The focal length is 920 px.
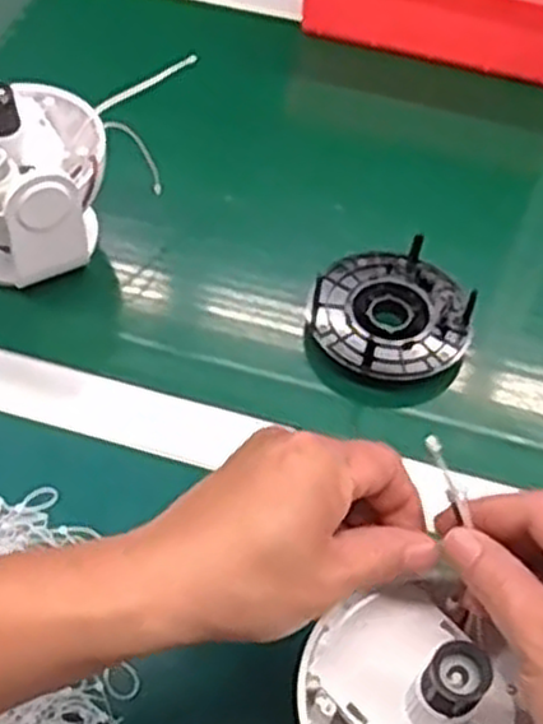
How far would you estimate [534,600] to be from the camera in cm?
34.6

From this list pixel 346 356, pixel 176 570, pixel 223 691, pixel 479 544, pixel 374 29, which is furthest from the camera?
pixel 374 29

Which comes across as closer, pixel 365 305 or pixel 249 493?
pixel 249 493

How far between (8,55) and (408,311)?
401 mm

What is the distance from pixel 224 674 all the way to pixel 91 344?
0.759 ft

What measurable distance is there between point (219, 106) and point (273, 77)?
54mm

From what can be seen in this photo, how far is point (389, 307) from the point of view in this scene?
603 millimetres

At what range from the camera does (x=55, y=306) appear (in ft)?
2.00

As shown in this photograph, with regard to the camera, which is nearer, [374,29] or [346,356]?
[346,356]

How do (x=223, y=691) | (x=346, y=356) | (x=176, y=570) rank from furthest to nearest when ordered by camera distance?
(x=346, y=356) > (x=223, y=691) > (x=176, y=570)

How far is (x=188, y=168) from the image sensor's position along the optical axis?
34.13 inches

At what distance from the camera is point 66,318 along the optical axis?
61.2cm

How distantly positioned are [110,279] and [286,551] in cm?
32.7

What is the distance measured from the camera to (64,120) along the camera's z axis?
603 mm

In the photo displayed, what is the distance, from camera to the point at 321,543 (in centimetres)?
35.1

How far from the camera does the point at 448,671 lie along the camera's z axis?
0.35m

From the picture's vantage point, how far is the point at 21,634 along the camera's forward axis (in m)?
0.31

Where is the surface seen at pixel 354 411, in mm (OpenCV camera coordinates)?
(52, 31, 576)

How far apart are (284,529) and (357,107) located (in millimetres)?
580

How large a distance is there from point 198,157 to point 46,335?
12.27 inches

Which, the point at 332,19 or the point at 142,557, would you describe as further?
the point at 332,19

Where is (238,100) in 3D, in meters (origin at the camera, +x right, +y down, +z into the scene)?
(-0.029, -0.230, 0.833)

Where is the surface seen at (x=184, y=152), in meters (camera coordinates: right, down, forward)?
(-0.080, -0.190, 0.856)
